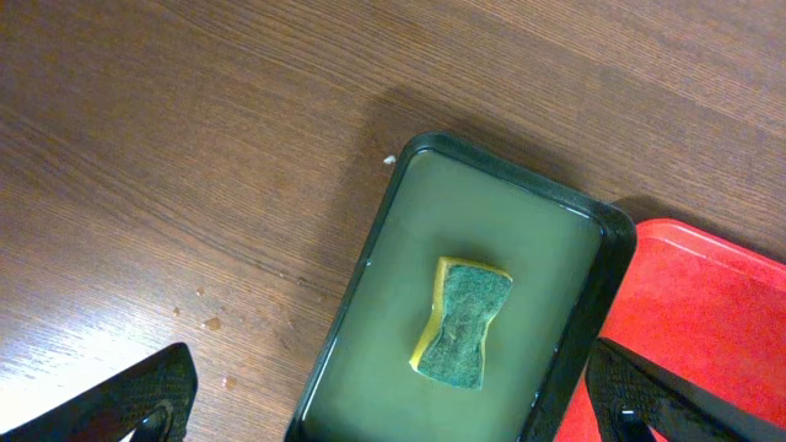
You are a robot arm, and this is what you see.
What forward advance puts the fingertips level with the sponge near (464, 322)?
16.8 cm.

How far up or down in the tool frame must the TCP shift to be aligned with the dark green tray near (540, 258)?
9.9 cm down.

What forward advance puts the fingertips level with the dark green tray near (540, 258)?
21.0 cm.

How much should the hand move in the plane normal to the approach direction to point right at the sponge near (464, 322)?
5.4 cm right; 13.0 cm down.

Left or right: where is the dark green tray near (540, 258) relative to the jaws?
Right.

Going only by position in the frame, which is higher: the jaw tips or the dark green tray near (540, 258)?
The dark green tray near (540, 258).

